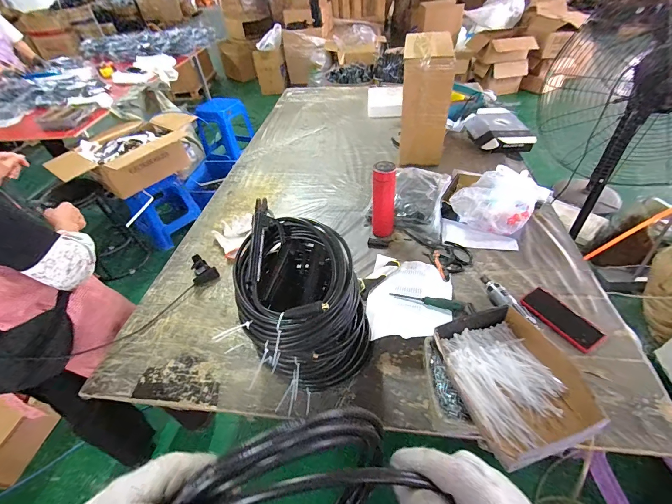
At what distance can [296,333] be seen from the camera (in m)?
0.567

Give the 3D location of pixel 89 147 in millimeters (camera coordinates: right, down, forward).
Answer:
(-1421, -602, 1844)

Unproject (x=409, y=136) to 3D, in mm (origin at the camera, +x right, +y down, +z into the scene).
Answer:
(279, -433, 1190)

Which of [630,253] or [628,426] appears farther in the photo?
[630,253]

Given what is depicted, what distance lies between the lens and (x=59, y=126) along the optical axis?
186.9 cm

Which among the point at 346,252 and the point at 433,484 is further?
the point at 346,252

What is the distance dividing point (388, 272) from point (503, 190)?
403mm

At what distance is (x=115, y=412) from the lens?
1.081m

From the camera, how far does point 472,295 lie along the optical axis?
0.817 metres

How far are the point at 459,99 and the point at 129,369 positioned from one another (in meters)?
1.791

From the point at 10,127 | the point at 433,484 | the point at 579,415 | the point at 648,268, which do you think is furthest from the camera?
the point at 10,127

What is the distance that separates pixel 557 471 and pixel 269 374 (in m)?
1.156

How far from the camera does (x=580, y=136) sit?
49.03 inches

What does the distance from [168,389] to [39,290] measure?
35.1cm

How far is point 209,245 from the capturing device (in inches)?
40.74

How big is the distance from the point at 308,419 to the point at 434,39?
1.273 meters

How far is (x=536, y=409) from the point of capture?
1.787ft

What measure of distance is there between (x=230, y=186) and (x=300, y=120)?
2.109ft

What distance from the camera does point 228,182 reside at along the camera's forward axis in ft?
4.273

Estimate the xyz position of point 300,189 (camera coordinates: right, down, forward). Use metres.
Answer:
(-0.138, -0.245, 1.238)

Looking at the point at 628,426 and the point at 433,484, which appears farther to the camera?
the point at 628,426

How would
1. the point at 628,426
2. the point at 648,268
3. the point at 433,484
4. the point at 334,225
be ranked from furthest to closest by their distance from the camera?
the point at 648,268 → the point at 334,225 → the point at 628,426 → the point at 433,484

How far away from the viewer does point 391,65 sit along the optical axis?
2487 millimetres
